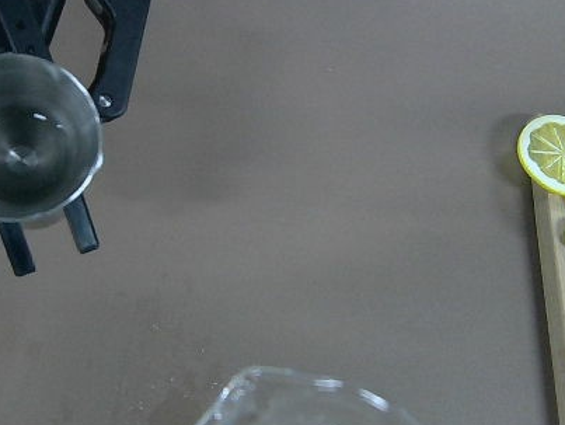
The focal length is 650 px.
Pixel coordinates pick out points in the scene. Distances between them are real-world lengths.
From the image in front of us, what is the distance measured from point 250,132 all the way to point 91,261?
0.433 feet

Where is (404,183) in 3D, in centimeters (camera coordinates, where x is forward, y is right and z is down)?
(44.5, 8.2, -2.0)

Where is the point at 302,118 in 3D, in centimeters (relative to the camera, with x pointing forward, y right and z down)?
(44.1, 1.3, -6.4)

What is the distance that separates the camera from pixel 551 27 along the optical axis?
50.6 cm

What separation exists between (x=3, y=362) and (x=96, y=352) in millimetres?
51

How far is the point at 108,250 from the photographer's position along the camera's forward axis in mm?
390

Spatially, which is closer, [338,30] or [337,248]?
[337,248]

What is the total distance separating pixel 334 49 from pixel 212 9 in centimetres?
9.2

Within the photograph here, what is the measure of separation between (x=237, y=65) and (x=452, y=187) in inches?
6.66

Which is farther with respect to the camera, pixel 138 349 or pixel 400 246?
pixel 400 246

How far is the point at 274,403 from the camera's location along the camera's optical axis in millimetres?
390

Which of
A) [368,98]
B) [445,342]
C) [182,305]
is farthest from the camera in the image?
[368,98]

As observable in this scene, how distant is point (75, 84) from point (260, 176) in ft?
0.816

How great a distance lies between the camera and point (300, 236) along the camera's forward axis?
41.9 centimetres

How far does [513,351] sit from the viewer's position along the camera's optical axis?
1.414 ft

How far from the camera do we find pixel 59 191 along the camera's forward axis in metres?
0.185

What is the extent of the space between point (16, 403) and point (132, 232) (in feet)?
0.376

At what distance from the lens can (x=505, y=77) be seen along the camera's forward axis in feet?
1.589

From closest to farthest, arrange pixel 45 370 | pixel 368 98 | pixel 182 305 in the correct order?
pixel 45 370
pixel 182 305
pixel 368 98

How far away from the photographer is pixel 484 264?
442mm

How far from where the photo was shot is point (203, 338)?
39.0 centimetres

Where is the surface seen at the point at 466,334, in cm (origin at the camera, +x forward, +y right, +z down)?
(42.7, 11.6, 7.7)

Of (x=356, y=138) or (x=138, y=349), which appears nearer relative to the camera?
(x=138, y=349)
